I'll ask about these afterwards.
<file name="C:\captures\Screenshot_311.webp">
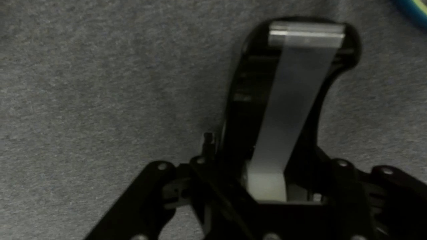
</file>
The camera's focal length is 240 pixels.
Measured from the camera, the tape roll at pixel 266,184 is 124 millimetres away.
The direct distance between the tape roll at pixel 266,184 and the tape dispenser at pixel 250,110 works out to 42 millimetres.
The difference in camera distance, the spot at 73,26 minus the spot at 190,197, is 32 millimetres.
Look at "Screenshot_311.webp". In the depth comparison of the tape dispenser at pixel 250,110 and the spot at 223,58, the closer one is the tape dispenser at pixel 250,110.
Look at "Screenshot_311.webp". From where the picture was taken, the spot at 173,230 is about 233 millimetres away.
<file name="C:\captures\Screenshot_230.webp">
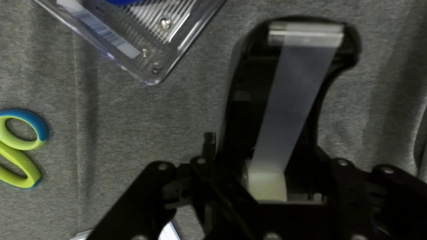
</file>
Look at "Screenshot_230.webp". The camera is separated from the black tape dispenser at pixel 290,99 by 103 millimetres.
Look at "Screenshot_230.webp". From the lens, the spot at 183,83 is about 221 millimetres away.
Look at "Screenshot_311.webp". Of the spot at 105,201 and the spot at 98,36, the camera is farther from the spot at 105,201.
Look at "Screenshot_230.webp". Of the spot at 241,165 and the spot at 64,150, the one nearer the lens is the spot at 241,165.
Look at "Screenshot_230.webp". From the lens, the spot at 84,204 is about 276 millimetres away.
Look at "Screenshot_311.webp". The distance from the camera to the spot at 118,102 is 174 millimetres.
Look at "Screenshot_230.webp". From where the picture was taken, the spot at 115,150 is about 248 millimetres away.
